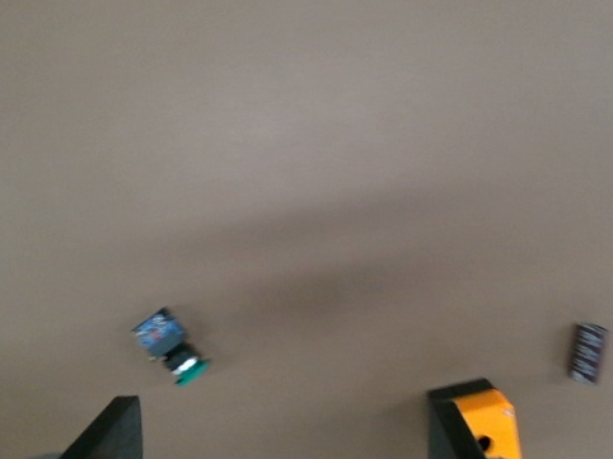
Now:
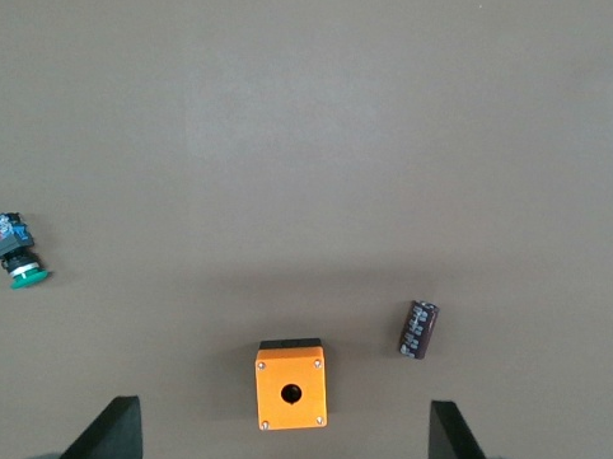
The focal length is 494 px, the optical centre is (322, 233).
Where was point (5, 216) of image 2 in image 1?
[159, 315]
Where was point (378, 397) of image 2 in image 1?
[550, 424]
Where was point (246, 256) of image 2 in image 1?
[401, 309]
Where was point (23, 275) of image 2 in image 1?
[187, 371]
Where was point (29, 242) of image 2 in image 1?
[184, 334]
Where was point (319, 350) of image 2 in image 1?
[498, 395]
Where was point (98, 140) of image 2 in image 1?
[235, 220]
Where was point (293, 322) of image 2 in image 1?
[457, 366]
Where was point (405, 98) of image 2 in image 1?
[541, 121]
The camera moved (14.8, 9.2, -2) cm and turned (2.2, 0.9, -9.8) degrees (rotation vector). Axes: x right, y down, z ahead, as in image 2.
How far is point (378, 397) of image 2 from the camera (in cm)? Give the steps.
In image 1: (550, 424)
Lens distortion: small
Without the rotation = (550, 424) rotated by (-2.2, -0.9, 9.8) degrees = (507, 481)
Disparity in x = 507 - 378 = 129 px
Pixels from centre = 507 - 322 = 185 px
Depth = (focal length * move right - pixels from centre * move ahead) / disparity = (494 * 14.8 - 185 * (-2)) / 129 = (7311.2 - (-370)) / 129 = 7681.2 / 129 = 59.5 cm
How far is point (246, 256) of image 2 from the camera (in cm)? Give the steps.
In image 1: (401, 309)
Lens distortion: small
Without the rotation = (401, 309) rotated by (-2.2, -0.9, 9.8) degrees = (378, 340)
Disparity in x = 378 - 246 = 132 px
Pixels from centre = 378 - 322 = 56 px
Depth = (focal length * move right - pixels from centre * move ahead) / disparity = (494 * 14.8 - 56 * (-2)) / 132 = (7311.2 - (-112)) / 132 = 7423.2 / 132 = 56.2 cm
